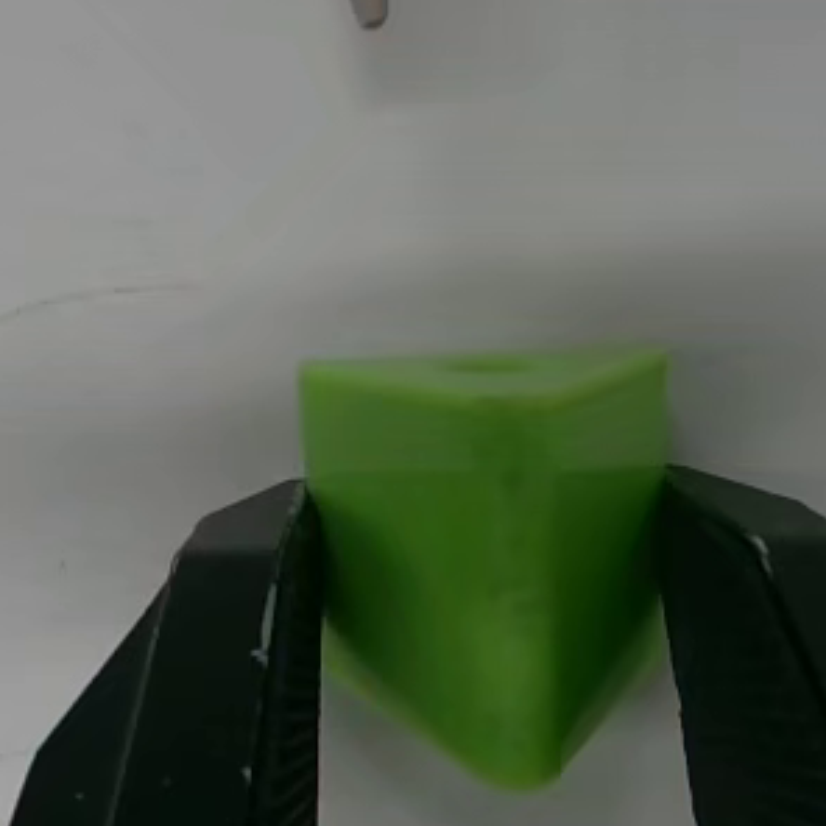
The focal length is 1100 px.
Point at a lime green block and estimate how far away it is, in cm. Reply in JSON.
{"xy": [484, 486], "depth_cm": 7.7}
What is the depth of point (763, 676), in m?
0.07
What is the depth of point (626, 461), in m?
0.09
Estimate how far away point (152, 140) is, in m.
0.10
